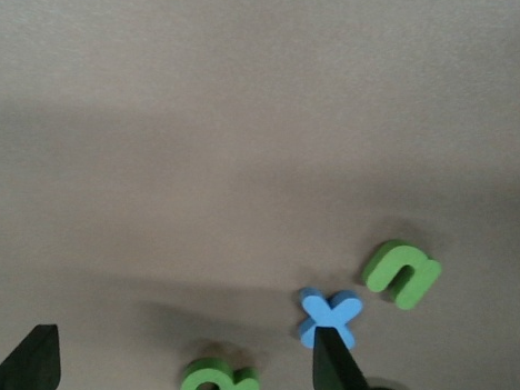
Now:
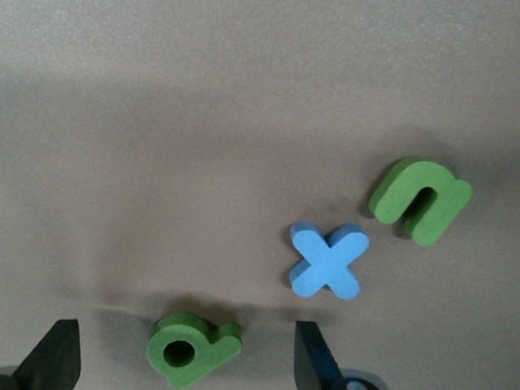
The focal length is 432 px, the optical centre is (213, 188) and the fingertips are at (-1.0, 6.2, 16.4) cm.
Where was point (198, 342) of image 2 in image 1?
[223, 383]
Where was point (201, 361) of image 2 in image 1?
out of view
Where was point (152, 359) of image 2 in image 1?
out of view
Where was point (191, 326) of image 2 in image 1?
[218, 369]
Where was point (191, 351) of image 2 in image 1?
out of view
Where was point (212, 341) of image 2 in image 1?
[235, 382]
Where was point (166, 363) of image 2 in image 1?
out of view
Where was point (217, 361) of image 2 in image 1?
out of view
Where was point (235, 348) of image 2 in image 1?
[253, 388]
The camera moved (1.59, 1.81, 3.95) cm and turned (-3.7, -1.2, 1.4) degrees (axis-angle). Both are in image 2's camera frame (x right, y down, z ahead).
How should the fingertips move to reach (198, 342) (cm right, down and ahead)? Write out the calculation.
Match in image 1: (223, 383)
Lens distortion: small
Without the rotation = (223, 383) rotated by (3.7, 1.2, -1.4) degrees = (236, 350)
Disparity in x = 236 − 198 = 38 px
Pixels from centre = 236 − 213 = 23 px
Depth = (focal length × move right − pixels from centre × move ahead) ÷ disparity = (432 × 1.59 − 23 × 3.95) ÷ 38 = (686.88 − 90.85) ÷ 38 = 596.03 ÷ 38 = 15.7 cm
Right of the camera = (x − centre x) × depth ÷ focal length = (198 − 213) × 15.7 ÷ 432 = -0.5 cm
Down from the camera = (y − centre y) × depth ÷ focal length = (342 − 188) × 15.7 ÷ 432 = 5.6 cm
Offset = (right, down, depth) − fingertips = (-0.5, 5.6, 15.7) − (-1.0, 6.2, 16.4) = (0.5, -0.6, -0.7) cm
Would closing now pinch that exact spot? yes
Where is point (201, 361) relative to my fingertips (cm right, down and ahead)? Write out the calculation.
Match in image 1: out of view, so can't triangulate
Estimated depth ≈ 15.4 cm
Right of the camera = (x − centre x) × depth ÷ focal length = (201 − 213) × 15.4 ÷ 432 = -0.4 cm
Down from the camera = (y − centre y) × depth ÷ focal length = (361 − 188) × 15.4 ÷ 432 = 6.2 cm
Offset = (right, down, depth) − fingertips = (-0.4, 6.2, 15.4) − (-1.0, 6.2, 16.4) = (0.6, 0.0, -1.0) cm
Would closing now pinch that exact spot? yes
